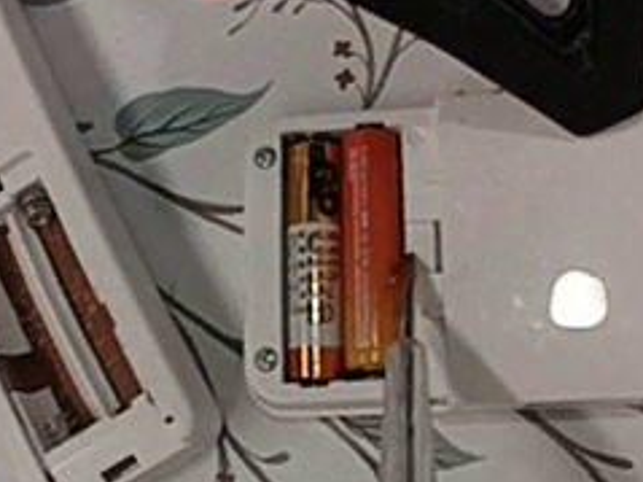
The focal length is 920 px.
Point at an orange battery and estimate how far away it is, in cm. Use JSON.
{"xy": [375, 249], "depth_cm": 15.9}
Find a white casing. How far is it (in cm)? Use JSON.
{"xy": [517, 203], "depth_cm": 15.8}
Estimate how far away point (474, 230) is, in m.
0.159
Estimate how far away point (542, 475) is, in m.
0.164
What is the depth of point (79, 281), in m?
0.163
